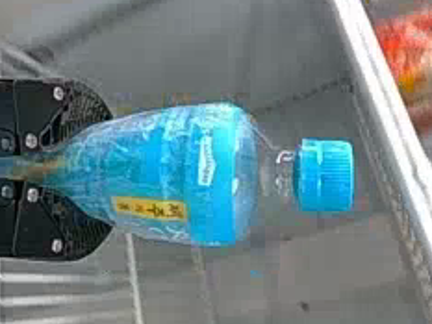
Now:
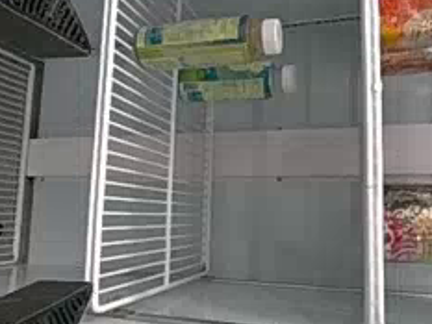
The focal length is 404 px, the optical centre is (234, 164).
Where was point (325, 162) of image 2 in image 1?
[359, 270]
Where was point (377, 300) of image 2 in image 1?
out of view
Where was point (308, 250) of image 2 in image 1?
out of view
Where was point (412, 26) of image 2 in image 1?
out of view
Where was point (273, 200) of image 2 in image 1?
out of view
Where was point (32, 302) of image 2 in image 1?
out of view
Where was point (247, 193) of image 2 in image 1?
out of view
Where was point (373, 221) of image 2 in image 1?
out of view
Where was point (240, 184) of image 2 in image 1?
out of view
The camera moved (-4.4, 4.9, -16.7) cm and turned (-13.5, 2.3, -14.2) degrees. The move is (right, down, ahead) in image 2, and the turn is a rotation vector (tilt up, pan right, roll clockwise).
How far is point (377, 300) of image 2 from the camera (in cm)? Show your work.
Match in image 1: out of view, so can't triangulate
Depth ≈ 33.4 cm
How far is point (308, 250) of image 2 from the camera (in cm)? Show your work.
Match in image 1: out of view, so can't triangulate
Depth ≈ 70.1 cm
